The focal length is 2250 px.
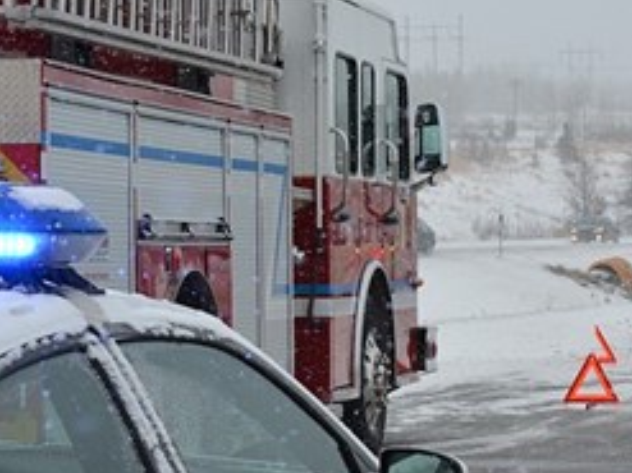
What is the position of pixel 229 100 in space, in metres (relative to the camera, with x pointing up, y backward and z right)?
(0.76, -12.68, -0.49)

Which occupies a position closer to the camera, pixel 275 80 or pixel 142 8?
pixel 142 8

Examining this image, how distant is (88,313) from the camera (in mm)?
4103

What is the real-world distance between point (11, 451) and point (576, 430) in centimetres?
1416

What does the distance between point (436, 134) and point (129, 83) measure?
641 cm

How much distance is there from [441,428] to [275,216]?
5324mm

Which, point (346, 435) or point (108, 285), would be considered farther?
point (108, 285)

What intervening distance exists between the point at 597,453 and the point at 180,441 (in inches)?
463

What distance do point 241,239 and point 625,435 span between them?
19.1 feet

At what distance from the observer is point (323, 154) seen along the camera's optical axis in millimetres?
14343

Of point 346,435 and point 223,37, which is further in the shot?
point 223,37

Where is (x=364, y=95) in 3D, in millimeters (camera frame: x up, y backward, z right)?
(966, -15425, 334)

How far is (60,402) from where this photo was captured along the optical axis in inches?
157

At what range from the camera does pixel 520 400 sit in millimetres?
20983

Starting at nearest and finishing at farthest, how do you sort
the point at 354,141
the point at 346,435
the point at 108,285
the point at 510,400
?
the point at 346,435, the point at 108,285, the point at 354,141, the point at 510,400

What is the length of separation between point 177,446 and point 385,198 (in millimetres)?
11633

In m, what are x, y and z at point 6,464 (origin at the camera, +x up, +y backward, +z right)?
(-0.38, -3.73, -0.51)

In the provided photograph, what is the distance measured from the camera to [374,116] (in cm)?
1567

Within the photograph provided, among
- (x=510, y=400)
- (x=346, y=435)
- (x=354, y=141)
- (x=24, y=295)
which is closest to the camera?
(x=24, y=295)

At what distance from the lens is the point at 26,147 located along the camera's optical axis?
9.58m

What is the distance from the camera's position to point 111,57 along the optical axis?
11.2 meters

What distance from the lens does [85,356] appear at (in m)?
4.01

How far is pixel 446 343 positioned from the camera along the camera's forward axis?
94.8ft
